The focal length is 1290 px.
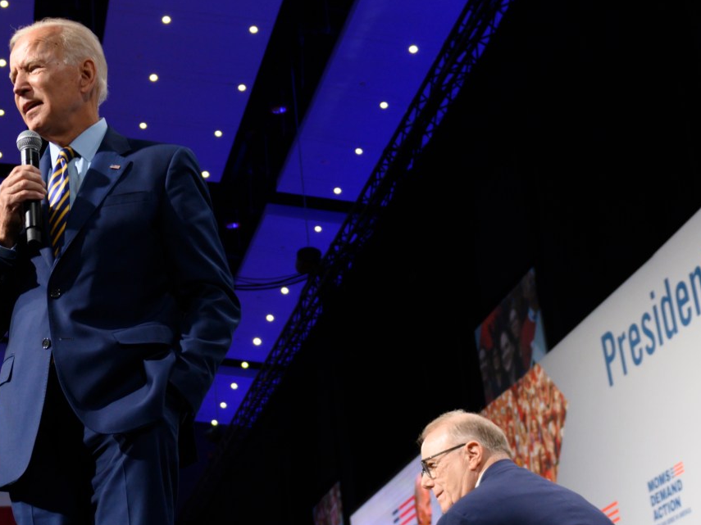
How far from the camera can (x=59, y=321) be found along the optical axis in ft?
5.28

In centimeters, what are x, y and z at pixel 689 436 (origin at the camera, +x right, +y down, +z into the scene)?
(108, 57, 442)

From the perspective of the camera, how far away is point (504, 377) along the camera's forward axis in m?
6.20

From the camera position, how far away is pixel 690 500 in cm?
438

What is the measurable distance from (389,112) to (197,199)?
6476 mm

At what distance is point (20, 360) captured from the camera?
165cm

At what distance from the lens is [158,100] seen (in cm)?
837

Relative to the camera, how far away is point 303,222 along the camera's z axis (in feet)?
31.2

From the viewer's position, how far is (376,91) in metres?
7.92

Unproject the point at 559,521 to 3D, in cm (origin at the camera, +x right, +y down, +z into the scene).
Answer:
(32, 41, 212)

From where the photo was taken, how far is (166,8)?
7.43m

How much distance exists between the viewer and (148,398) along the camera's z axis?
1532mm

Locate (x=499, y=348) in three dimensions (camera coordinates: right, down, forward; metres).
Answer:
(0.69, 0.41, 6.30)
